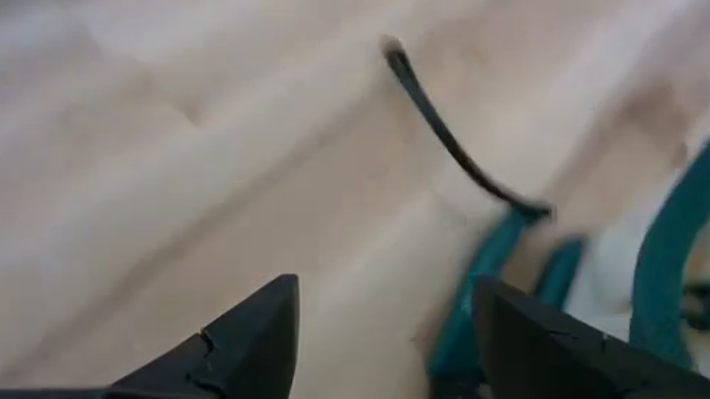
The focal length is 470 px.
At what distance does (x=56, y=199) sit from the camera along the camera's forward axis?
0.18 metres

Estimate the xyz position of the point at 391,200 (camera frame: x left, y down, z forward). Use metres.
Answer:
(-0.017, 0.001, 0.223)

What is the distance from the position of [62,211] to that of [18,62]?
0.217 feet

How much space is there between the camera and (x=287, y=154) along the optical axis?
214mm

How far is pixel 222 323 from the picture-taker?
77 millimetres

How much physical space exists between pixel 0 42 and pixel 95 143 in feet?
0.19

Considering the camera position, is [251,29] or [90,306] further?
[251,29]

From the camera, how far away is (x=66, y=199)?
0.18m

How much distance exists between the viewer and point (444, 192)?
233mm

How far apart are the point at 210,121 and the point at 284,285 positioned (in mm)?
132

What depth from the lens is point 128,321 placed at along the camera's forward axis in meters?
0.18

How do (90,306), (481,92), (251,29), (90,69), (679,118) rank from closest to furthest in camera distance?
(90,306) < (90,69) < (251,29) < (481,92) < (679,118)

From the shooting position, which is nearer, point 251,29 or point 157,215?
point 157,215

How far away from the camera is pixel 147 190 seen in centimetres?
19.1

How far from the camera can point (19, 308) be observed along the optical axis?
16.6 cm

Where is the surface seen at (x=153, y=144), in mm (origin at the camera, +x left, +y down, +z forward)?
(86, -23, 197)

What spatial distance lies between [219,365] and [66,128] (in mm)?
168

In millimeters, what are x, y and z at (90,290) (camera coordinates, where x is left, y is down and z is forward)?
(102, 35, 175)

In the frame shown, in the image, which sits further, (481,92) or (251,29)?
(481,92)

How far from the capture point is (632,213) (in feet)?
0.87

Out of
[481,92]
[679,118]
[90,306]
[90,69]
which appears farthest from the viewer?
[679,118]

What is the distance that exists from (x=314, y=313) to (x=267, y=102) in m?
0.10

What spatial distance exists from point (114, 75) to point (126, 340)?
112mm
